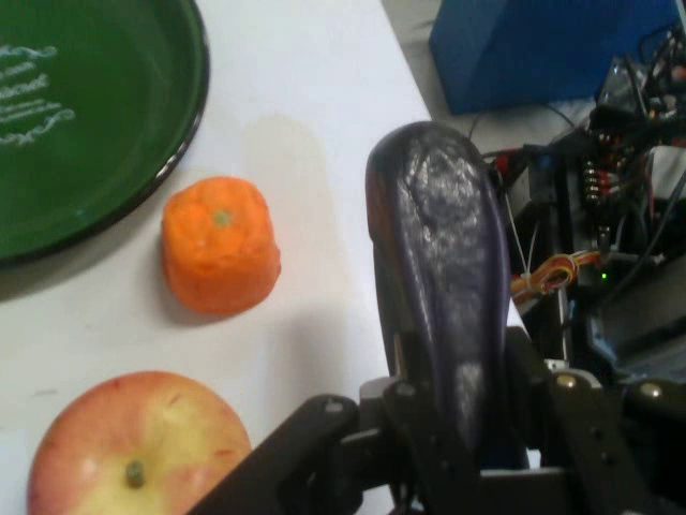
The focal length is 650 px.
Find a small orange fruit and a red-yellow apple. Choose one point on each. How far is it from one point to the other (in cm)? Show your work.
Small orange fruit: at (220, 245), depth ~ 28.9 cm
Red-yellow apple: at (137, 444), depth ~ 23.3 cm
Difference across the image ~ 7.5 cm
Depth difference = 28.9 - 23.3 = 5.6 cm
Straight-line distance = sqrt(difference across the image**2 + depth difference**2) = sqrt(7.5**2 + 5.6**2) = 9.4 cm
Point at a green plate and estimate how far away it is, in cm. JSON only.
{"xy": [75, 119], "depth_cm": 35.2}
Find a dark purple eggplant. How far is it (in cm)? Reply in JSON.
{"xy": [445, 279], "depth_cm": 17.4}
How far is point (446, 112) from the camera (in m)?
1.05
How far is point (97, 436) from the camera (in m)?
0.23
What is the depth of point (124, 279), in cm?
32.7
